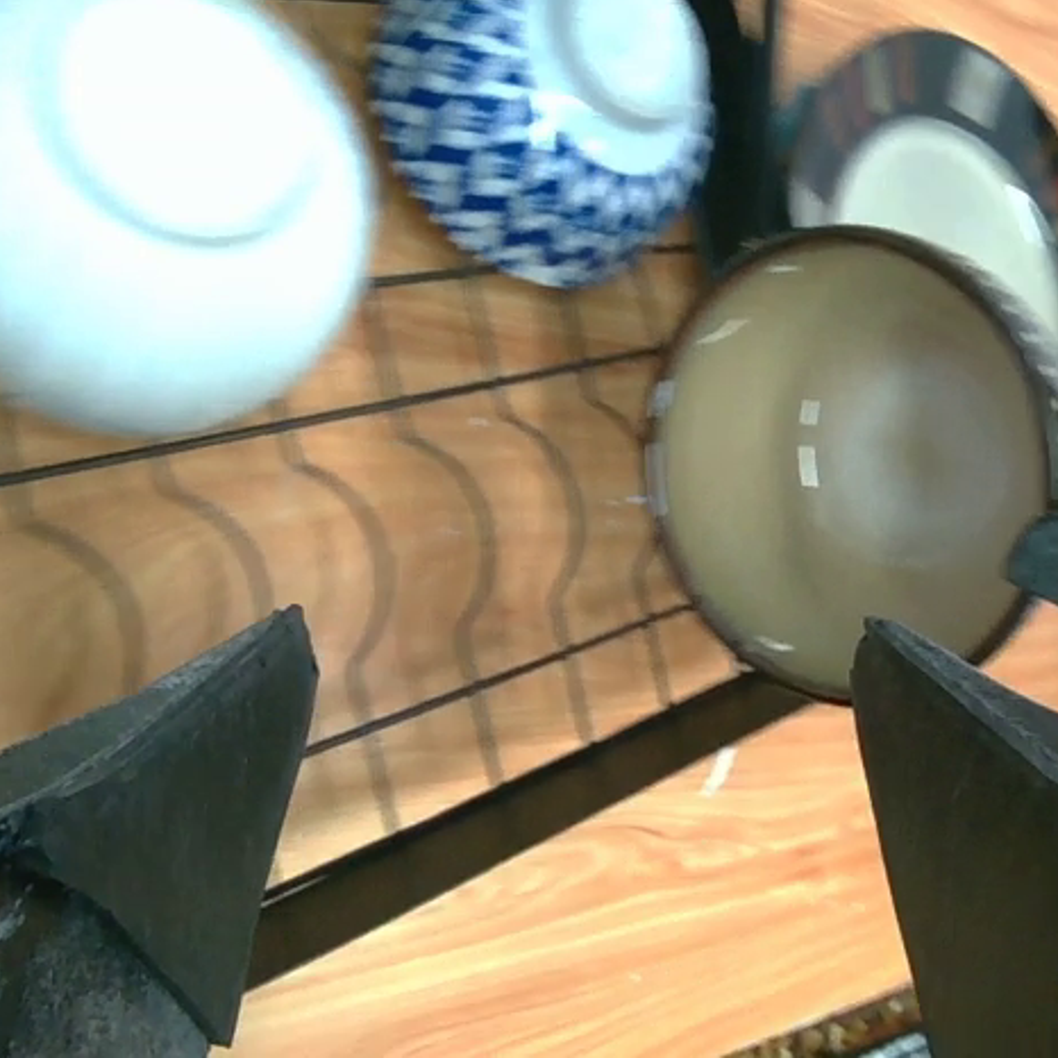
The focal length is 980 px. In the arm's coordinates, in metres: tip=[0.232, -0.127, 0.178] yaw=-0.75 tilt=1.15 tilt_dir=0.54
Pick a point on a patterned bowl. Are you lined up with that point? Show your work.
Patterned bowl: at (536, 71)
Spot straight below the gripper: (275, 663)
Error right in the picture ≈ 0.041 m
Error up in the picture ≈ 0.166 m
Picture right, in the arm's axes = (cos(yaw), sin(yaw)) = (cos(-0.75), sin(-0.75)) = (0.732, -0.682)
Picture up, in the arm's axes = (-sin(yaw), cos(yaw)) = (0.682, 0.732)
Move = error right × picture right + error up × picture up = 0.041 × (0.732, -0.682) + 0.166 × (0.682, 0.732) = (0.143, 0.094) m
Target = tip + move = (0.232, -0.127) + (0.143, 0.094) = (0.375, -0.033) m
Length of the move = √(0.143² + 0.094²) = 0.171 m
Lined up (within 0.02 m)? 0.171 ≥ 0.02, so no
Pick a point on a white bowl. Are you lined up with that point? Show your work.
White bowl: at (123, 182)
Spot straight below the gripper: (275, 663)
Error right in the picture ≈ -0.063 m
Error up in the picture ≈ 0.092 m
Picture right, in the arm's axes = (cos(yaw), sin(yaw)) = (cos(-0.75), sin(-0.75)) = (0.732, -0.682)
Picture up, in the arm's axes = (-sin(yaw), cos(yaw)) = (0.682, 0.732)
Move = error right × picture right + error up × picture up = -0.063 × (0.732, -0.682) + 0.092 × (0.682, 0.732) = (0.017, 0.110) m
Target = tip + move = (0.232, -0.127) + (0.017, 0.110) = (0.249, -0.017) m
Length of the move = √(0.017² + 0.110²) = 0.111 m
Lined up (within 0.02 m)? 0.111 ≥ 0.02, so no
